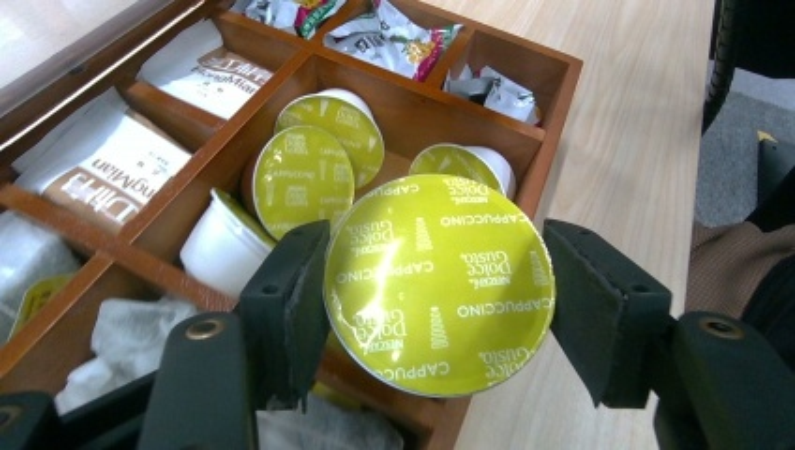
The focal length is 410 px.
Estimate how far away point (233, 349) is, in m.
0.060
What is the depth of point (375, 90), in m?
0.202
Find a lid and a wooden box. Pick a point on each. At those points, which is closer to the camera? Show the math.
Lid: at (439, 282), depth ≈ 8.0 cm
Wooden box: at (130, 269), depth ≈ 13.6 cm
Depths: 8.0 < 13.6
Closer: lid
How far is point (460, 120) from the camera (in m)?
0.195
